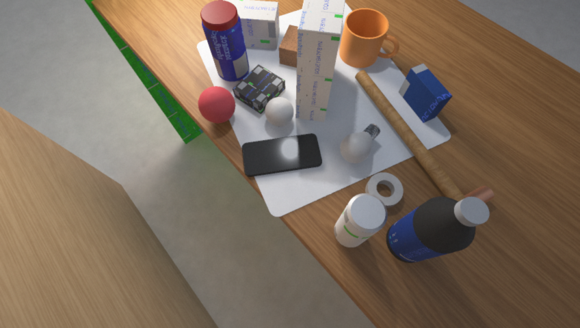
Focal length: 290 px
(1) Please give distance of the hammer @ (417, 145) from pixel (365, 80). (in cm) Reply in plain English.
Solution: Somewhere around 17 centimeters.
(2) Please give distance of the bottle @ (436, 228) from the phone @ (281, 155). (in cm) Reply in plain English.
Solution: Somewhere around 29 centimeters.
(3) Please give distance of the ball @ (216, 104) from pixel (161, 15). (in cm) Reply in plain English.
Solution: Somewhere around 38 centimeters.
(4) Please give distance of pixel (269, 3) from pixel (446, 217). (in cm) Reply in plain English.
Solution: Somewhere around 55 centimeters.
